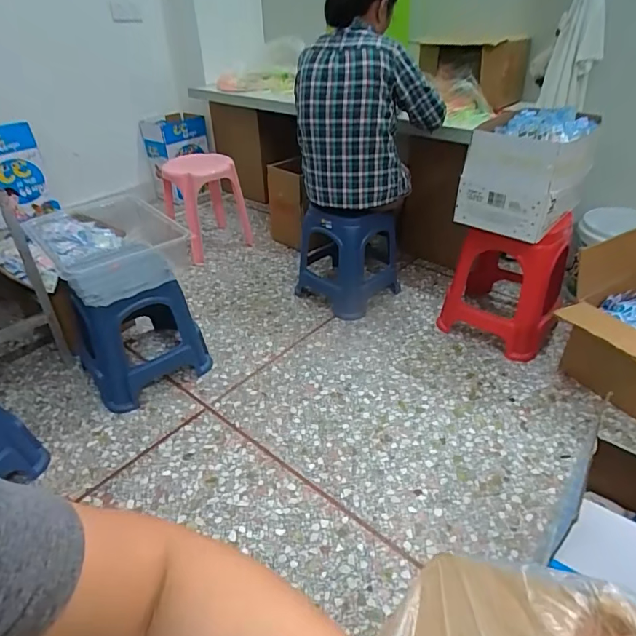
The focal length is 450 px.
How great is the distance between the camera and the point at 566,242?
1514 mm

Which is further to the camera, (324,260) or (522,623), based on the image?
(324,260)

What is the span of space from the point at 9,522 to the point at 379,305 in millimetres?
1784

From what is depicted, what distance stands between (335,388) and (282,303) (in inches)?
21.81

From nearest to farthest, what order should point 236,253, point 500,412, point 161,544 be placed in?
point 161,544
point 500,412
point 236,253

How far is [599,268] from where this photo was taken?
1.447m

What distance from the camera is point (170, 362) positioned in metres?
1.543

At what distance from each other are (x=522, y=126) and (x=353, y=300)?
0.906 metres

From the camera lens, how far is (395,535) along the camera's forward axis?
3.636ft

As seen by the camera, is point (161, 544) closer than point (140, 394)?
Yes

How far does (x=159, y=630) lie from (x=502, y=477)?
1168mm

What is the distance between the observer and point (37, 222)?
1.524 m

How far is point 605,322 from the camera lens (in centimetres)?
130.6

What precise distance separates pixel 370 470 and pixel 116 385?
2.823 ft

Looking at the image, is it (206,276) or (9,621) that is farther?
(206,276)

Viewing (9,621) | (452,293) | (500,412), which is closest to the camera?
(9,621)

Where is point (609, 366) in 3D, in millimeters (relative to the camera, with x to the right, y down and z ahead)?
(935, 155, 1454)

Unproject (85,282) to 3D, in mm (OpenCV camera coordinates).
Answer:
(-649, -99, 1266)

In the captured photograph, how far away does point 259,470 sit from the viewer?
126.9 cm

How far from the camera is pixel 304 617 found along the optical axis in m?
0.267

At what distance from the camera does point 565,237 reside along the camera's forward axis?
1.500 metres

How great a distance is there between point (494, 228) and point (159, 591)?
136.6 cm

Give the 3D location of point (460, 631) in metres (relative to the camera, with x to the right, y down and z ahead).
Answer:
(0.107, 0.236, 0.342)
